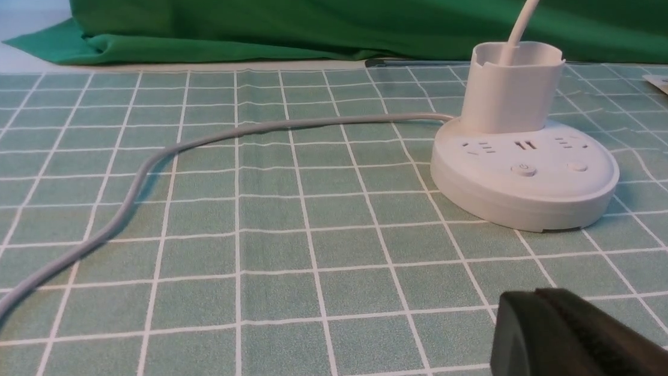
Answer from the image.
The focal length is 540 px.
In this image, the depth of the spot at pixel <390, 58> is roughly 0.620 m.
In this image, the depth of the spot at pixel <62, 309> is roughly 0.304 m.
In this image, the depth of the spot at pixel <365, 77> is roughly 0.575 m.
In this image, the depth of the spot at pixel <533, 316> is roughly 0.103 m.
In this image, the depth of the spot at pixel <344, 370> is roughly 0.280 m.
In this image, the depth of the spot at pixel <376, 272> is roughly 0.339 m.
In camera coordinates, the spot at pixel <415, 0> has a depth of 0.595 m.
